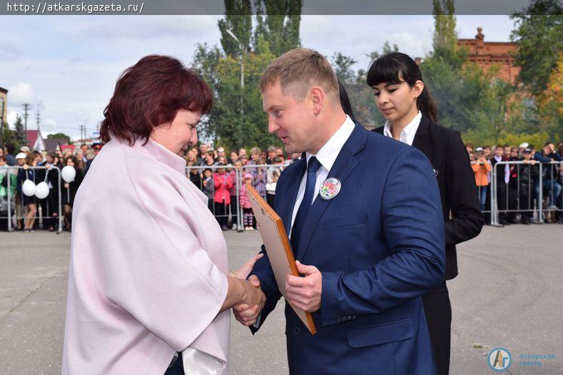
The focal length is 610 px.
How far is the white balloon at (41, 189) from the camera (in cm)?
1299.2
